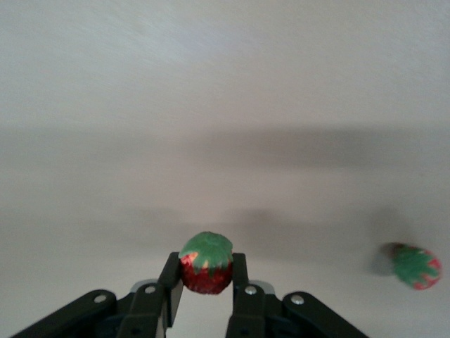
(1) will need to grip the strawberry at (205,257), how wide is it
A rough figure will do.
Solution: Roughly 26 mm.
